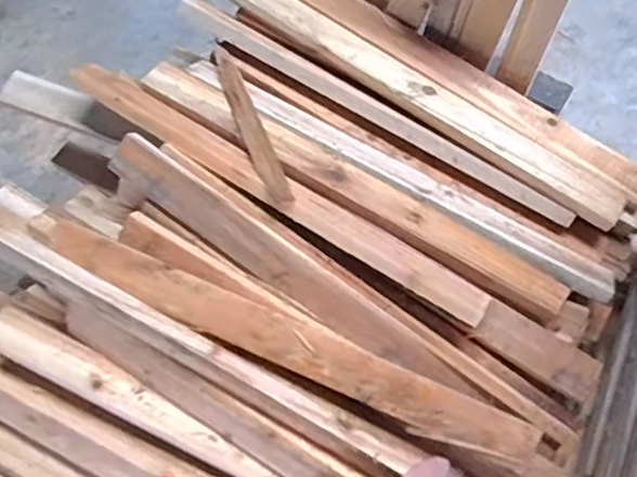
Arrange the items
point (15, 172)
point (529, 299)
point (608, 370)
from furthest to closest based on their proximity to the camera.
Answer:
point (15, 172)
point (608, 370)
point (529, 299)

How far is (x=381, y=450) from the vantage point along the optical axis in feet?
1.88

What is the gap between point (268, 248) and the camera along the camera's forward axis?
639 millimetres

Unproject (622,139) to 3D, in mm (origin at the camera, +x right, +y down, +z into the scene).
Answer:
(1074, -350, 2326)

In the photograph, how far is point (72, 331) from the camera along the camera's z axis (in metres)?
0.68

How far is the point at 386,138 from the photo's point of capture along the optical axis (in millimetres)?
731

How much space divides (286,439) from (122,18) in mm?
2255

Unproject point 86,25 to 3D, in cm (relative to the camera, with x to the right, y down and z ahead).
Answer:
(-87.0, -79.7, 246.3)

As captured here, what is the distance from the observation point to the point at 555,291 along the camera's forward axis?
2.150 feet

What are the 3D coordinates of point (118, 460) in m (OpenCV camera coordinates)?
(-0.201, 0.223, 0.663)

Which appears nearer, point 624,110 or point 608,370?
point 608,370

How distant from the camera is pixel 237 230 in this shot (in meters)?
0.64

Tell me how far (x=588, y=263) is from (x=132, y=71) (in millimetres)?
2172

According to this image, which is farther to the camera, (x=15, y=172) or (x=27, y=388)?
(x=15, y=172)

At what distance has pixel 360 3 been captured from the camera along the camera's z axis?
29.52 inches

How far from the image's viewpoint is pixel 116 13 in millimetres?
2485

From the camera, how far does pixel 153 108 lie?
2.246 feet

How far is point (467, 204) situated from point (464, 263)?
0.244 ft

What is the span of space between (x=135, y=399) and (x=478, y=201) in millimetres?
412

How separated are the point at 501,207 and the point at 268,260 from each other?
0.27 meters

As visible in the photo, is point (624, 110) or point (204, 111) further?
point (624, 110)

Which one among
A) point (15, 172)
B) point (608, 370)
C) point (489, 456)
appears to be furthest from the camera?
point (15, 172)

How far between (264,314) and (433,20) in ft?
1.25
